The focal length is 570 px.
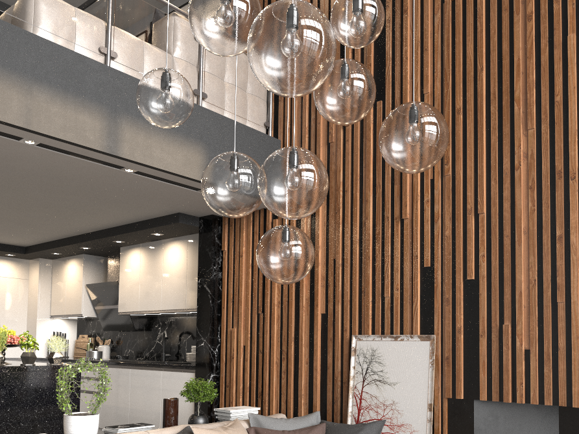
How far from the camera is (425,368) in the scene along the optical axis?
3981 millimetres

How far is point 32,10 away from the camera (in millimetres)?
3851

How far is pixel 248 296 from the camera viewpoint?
5343 millimetres

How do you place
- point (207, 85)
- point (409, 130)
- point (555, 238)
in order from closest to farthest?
point (409, 130), point (555, 238), point (207, 85)

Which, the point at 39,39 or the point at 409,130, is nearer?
the point at 409,130

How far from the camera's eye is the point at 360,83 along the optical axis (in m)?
2.17

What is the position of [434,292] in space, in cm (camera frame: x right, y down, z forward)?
(106, 55, 413)

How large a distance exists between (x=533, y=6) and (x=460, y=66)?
1.88 feet

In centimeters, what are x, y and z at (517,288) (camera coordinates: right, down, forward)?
(151, 47, 371)

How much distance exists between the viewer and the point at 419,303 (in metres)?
4.18

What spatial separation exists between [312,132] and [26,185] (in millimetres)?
2456

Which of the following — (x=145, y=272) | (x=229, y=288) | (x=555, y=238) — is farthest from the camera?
(x=145, y=272)

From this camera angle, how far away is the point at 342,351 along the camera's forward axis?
4.55m

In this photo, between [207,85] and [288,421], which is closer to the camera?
[288,421]

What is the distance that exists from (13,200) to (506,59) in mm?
4282

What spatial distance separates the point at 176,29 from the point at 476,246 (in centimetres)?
284

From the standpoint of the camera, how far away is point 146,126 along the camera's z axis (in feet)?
14.0

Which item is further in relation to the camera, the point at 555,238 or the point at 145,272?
the point at 145,272

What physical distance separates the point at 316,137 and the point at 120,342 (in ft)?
13.6

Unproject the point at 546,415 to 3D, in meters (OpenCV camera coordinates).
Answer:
(1.80, 1.38, 3.79)

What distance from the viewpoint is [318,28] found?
150 cm

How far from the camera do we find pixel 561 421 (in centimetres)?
377

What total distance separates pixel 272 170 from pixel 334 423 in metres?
2.75
